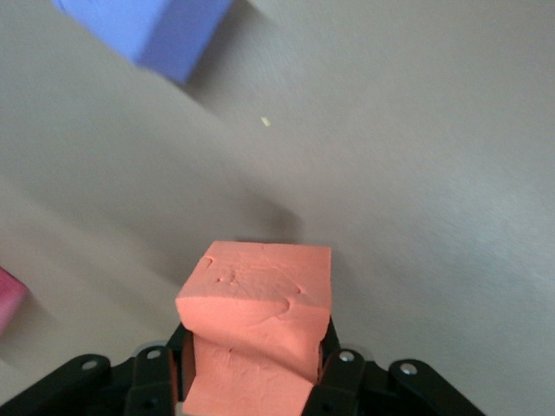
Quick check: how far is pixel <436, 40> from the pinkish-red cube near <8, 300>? 0.314 meters
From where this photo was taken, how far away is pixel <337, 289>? 0.215 meters
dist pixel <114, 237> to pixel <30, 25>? 0.133 meters
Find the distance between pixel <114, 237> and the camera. 0.221 meters
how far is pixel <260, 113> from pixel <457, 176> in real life 0.119 meters
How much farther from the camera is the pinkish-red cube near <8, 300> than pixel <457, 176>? 0.037 meters
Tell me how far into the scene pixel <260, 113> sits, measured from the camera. 0.194 meters
